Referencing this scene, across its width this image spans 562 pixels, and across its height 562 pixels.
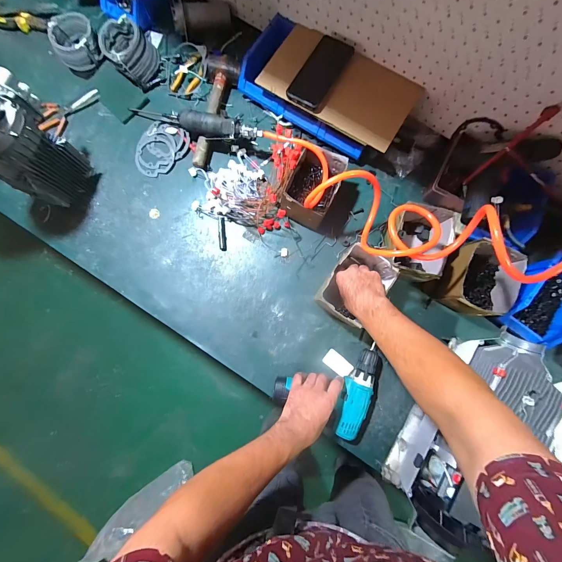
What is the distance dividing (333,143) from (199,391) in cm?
119.5

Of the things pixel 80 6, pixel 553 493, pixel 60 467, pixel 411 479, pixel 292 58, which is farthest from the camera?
pixel 60 467

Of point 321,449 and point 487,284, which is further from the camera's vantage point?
point 321,449

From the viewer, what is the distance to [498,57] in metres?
0.483

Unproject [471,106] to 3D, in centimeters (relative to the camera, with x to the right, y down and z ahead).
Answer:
(40.0, -36.6, 58.3)

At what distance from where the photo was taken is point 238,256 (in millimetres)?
662

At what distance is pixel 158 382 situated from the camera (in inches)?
52.80

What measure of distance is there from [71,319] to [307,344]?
1.321 m

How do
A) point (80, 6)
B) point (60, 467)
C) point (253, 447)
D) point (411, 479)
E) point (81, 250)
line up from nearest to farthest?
point (253, 447) → point (411, 479) → point (81, 250) → point (80, 6) → point (60, 467)

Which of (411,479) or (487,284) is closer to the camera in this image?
(411,479)

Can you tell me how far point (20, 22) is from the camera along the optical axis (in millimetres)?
725

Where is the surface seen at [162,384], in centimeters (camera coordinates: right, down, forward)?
(-56.5, 49.6, 134.0)

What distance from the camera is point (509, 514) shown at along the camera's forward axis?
21.0 centimetres

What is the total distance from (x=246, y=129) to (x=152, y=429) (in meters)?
1.366

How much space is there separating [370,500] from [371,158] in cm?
84.0

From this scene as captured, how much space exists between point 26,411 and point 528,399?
6.110 ft

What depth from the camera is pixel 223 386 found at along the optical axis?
129.6 cm

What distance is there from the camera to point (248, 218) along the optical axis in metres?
0.661

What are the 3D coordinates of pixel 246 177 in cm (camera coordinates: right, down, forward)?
(-8.3, -24.7, 66.7)

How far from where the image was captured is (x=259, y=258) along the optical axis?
2.159 feet

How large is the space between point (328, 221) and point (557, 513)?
567mm

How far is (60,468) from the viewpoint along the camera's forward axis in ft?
4.082

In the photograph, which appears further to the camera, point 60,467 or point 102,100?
point 60,467
